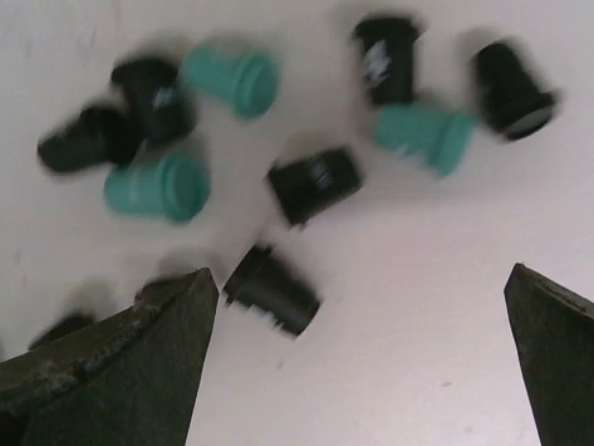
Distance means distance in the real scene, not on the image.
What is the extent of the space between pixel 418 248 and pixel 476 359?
63mm

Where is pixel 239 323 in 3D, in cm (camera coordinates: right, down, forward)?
(-3.0, 5.3, 26.5)

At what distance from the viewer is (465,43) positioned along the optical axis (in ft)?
0.834

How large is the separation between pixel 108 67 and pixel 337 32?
13.2 cm

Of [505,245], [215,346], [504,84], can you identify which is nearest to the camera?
[504,84]

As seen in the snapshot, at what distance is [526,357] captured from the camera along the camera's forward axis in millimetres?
119

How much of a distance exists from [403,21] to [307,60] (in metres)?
0.058

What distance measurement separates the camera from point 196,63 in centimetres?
24.9

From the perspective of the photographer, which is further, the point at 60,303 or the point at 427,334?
the point at 60,303

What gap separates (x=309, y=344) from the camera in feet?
0.848

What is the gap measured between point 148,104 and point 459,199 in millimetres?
165

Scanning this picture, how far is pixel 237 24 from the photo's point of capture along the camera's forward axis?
27.4cm

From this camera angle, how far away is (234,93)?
0.789 ft

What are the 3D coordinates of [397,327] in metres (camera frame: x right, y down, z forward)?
(0.052, 0.054, 0.252)

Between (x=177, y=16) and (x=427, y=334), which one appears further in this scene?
(x=177, y=16)

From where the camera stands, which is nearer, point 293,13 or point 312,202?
point 312,202

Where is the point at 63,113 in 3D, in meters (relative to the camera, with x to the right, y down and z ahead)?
(-0.133, -0.063, 0.288)

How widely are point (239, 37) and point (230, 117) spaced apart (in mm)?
46

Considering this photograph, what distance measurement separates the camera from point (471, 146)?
9.86 inches

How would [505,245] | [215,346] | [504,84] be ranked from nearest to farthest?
[504,84]
[505,245]
[215,346]

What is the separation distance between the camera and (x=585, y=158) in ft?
0.792

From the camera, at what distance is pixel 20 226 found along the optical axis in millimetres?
287

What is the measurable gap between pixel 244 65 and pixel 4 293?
0.186 metres
